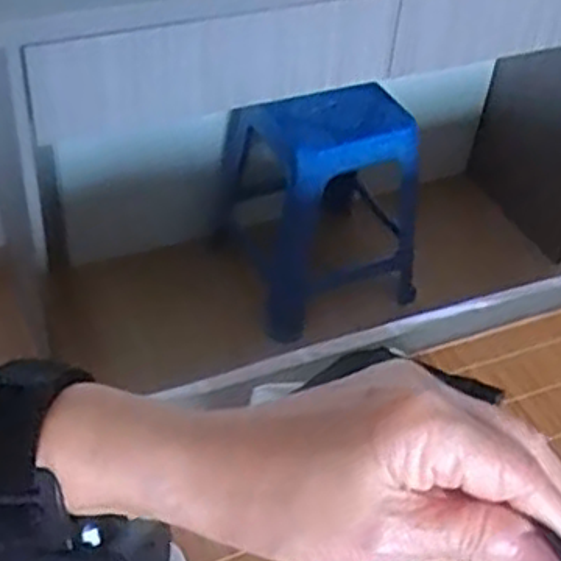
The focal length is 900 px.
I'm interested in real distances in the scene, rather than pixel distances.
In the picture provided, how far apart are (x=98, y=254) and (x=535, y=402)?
1235 mm

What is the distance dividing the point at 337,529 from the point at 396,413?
3.7 cm

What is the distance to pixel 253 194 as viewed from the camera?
198.6cm

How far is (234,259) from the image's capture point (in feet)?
6.789

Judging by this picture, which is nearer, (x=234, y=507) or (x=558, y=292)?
(x=234, y=507)

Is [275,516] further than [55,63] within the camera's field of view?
No

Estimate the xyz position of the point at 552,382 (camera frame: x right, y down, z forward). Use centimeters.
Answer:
(32.2, 12.1, 106.9)

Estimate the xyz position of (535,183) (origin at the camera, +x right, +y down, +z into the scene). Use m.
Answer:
(0.599, -0.229, 2.123)

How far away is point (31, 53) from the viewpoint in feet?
3.849

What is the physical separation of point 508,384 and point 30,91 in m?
0.739

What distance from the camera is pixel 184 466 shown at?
0.277 m

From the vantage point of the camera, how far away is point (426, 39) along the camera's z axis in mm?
1419

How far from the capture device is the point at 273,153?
1917mm

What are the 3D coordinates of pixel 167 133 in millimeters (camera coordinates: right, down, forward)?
(-176, -229, 1398)

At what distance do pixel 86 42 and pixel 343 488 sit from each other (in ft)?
3.409

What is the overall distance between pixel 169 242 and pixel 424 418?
1814mm

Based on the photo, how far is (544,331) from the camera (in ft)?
3.709

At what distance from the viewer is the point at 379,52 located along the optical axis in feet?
4.574

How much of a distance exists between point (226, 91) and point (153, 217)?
0.707 meters

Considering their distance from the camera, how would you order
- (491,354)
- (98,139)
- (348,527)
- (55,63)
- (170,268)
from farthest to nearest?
(170,268) > (98,139) > (55,63) > (491,354) > (348,527)

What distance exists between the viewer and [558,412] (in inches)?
40.94

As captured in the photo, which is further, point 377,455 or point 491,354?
point 491,354

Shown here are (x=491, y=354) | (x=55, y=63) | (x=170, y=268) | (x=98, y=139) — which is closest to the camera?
(x=491, y=354)
